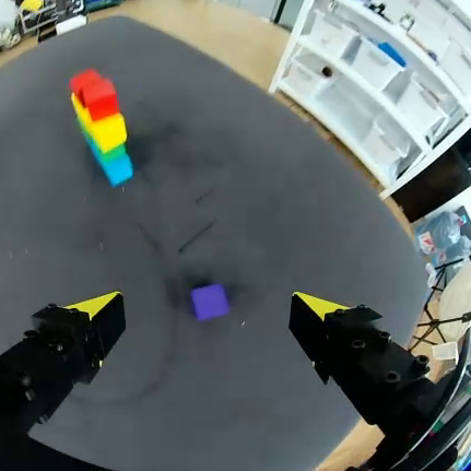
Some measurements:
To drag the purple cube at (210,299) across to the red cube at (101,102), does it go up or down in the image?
Up

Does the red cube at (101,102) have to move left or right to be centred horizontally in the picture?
Right

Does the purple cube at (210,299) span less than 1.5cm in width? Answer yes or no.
No

